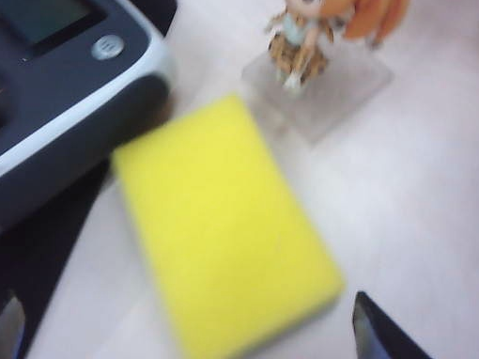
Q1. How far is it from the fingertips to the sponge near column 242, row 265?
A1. 8.1cm

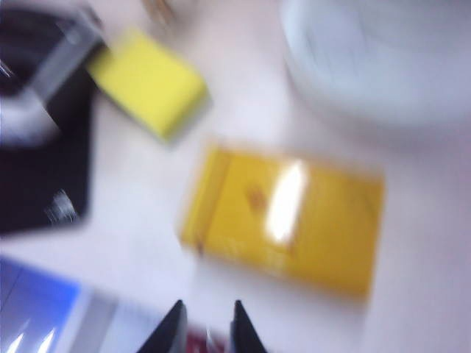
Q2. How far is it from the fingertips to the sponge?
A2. 26.0cm

